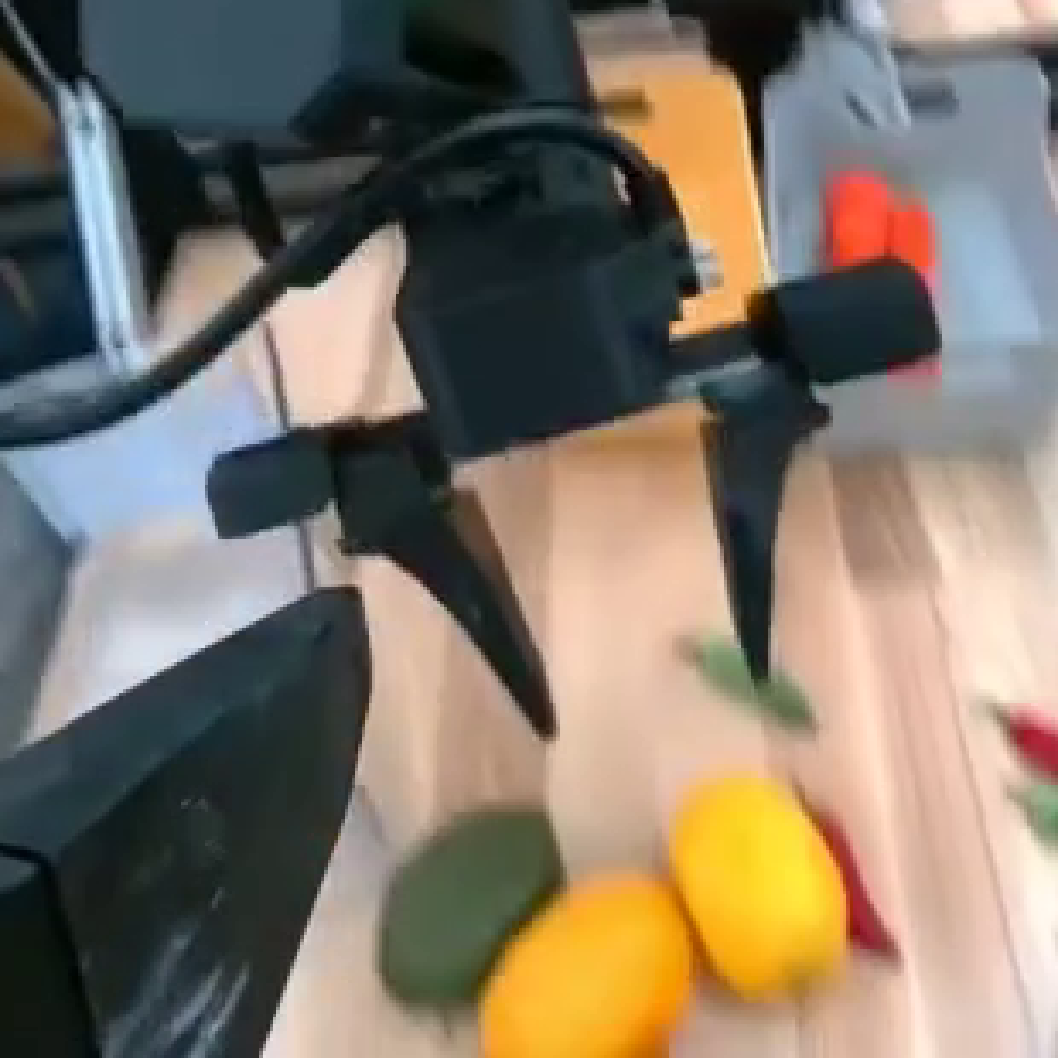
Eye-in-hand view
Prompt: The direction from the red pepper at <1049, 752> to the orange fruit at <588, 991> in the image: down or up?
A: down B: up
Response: A

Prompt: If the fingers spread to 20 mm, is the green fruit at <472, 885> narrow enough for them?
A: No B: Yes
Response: A

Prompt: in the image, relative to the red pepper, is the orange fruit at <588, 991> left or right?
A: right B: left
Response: B

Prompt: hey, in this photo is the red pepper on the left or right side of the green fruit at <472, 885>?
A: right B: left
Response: A

